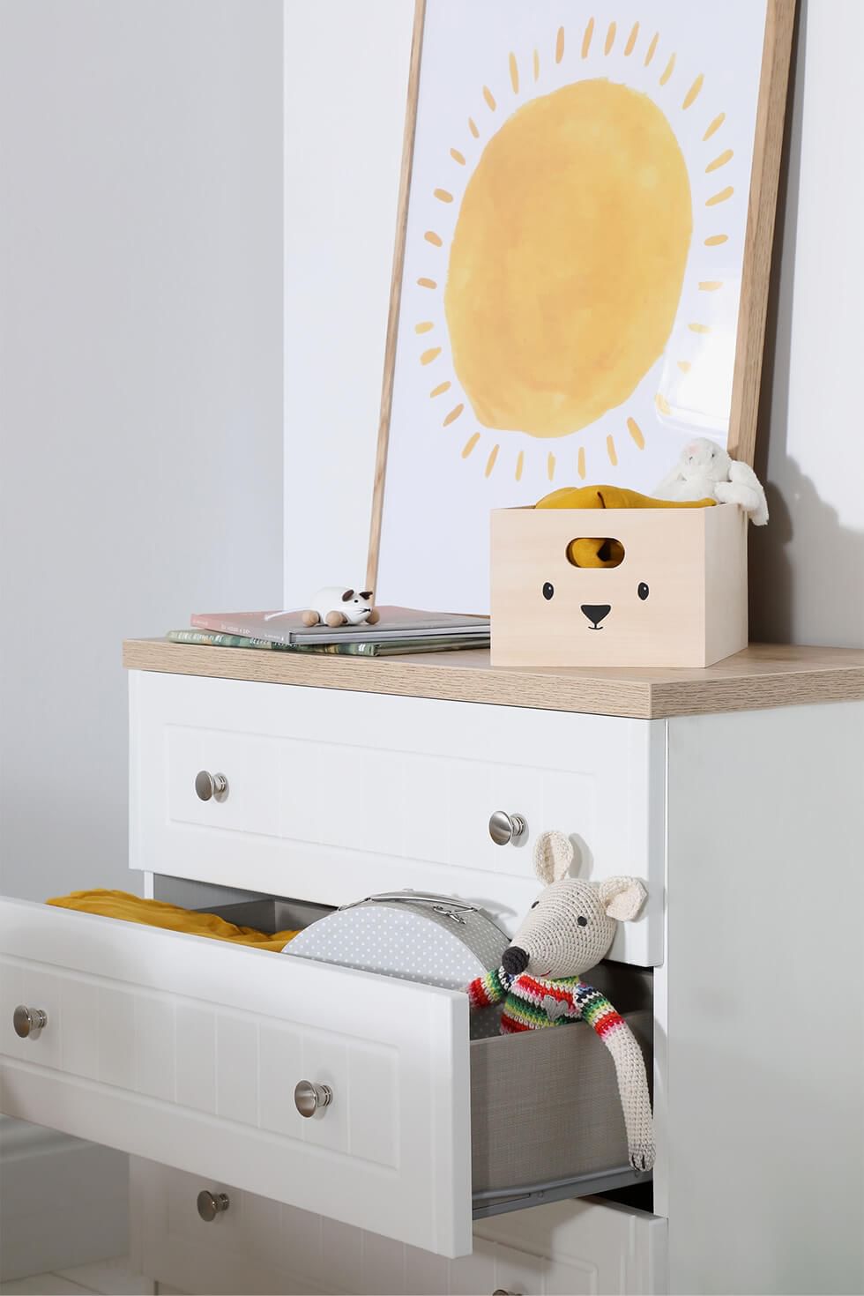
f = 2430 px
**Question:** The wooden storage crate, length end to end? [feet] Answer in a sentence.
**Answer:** The actual length of the wooden storage crate is close to 0.8 feet.

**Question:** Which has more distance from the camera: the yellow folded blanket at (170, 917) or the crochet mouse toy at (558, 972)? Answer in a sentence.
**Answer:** Depth comparison of the crochet mouse toy at (558, 972) and the yellow folded blanket at (170, 917): the farther is the yellow folded blanket.

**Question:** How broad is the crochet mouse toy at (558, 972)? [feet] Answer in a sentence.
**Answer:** To fit around the crochet mouse toy at (558, 972), the fingers should spread 0.6 feet.

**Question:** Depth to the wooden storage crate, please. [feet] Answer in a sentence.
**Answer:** The picture puts the wooden storage crate at a depth of 8.0 feet.

